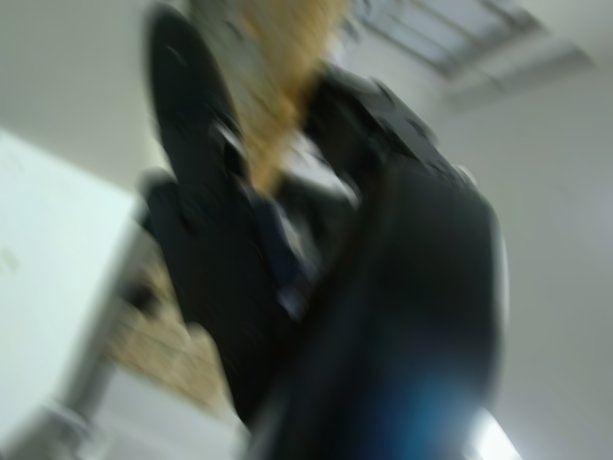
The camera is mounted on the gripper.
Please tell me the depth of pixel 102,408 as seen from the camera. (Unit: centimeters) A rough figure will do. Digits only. 324
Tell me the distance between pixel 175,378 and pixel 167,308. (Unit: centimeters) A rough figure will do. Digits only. 83
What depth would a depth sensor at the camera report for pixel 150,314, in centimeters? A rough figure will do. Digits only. 321
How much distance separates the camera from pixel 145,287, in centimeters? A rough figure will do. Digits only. 315
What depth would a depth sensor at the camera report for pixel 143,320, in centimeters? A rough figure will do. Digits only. 324
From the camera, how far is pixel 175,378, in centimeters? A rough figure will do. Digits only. 329
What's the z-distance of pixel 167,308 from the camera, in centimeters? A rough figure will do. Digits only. 320
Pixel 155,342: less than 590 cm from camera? Yes
